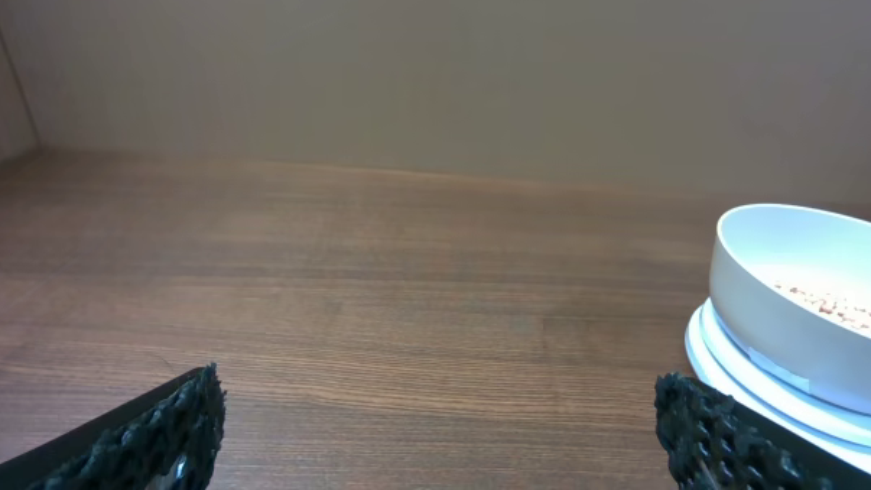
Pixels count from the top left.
the white bowl @ (805,246) ahead of fingertips along the gripper's pointing direction:
248mm
forward reach from fingertips to the scale @ (870,440):
112mm
fingertip centering move for the scale @ (870,440):
Right: 234mm, down: 147mm
the white bowl @ (805,246) left/right of gripper:
Right
